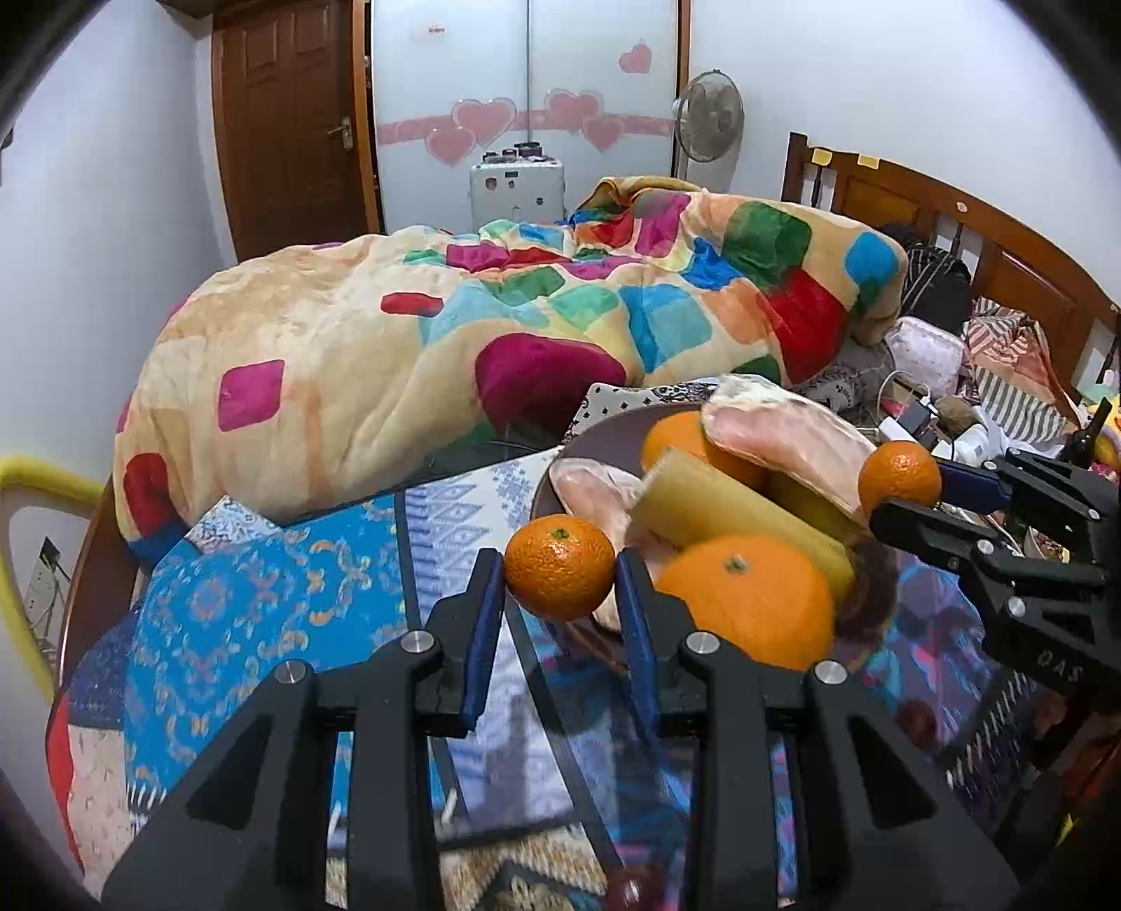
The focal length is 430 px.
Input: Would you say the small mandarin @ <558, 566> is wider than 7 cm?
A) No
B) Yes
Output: A
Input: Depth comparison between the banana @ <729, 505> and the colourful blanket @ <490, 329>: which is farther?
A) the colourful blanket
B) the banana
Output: A
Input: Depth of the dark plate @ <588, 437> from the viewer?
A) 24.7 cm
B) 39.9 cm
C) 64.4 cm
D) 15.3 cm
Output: A
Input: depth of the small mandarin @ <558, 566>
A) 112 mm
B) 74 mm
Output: A
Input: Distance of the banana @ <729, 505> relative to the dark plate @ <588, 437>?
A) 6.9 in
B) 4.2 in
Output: B
